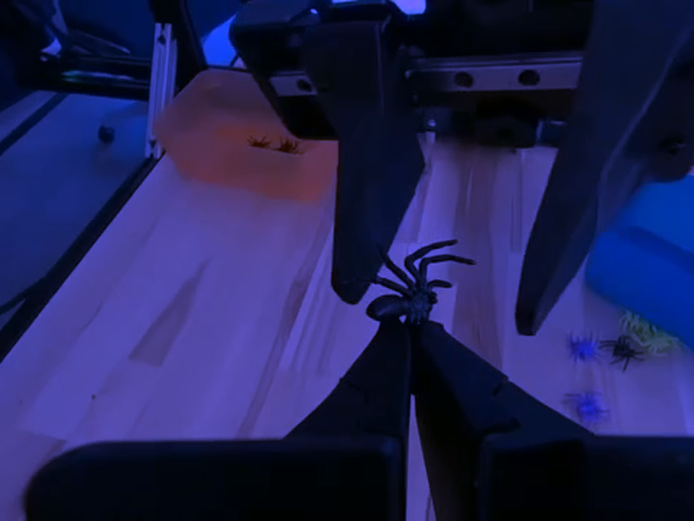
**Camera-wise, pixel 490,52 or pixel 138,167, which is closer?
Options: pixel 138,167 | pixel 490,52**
pixel 490,52

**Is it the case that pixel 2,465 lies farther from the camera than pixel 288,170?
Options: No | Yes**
No

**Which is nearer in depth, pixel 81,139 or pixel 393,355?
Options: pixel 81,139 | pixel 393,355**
pixel 393,355

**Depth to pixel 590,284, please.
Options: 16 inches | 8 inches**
16 inches

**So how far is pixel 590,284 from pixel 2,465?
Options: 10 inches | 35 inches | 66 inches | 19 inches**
19 inches

